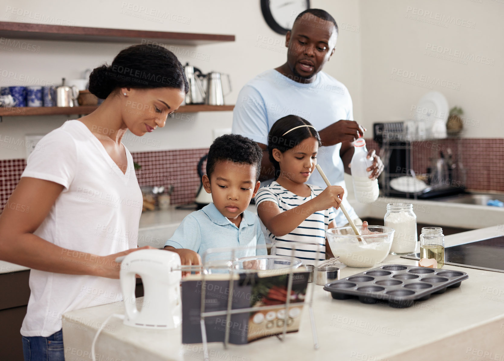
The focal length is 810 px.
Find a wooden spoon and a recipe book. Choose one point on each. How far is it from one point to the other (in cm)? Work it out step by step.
Wooden spoon: at (341, 205), depth ≈ 239.5 cm
Recipe book: at (242, 298), depth ≈ 174.9 cm
Offset in the image plane ≈ 33.7 cm
Depth offset = 239.5 - 174.9 = 64.6 cm
Distance = √(offset in the image plane² + depth offset²) = √(33.7² + 64.6²) = 72.9 cm
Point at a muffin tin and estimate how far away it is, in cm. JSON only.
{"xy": [395, 284], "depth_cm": 204.4}
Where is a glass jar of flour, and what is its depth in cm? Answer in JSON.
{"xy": [402, 227], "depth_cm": 257.9}
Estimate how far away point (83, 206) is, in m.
2.04
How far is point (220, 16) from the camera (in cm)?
443.2
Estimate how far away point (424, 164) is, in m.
4.74
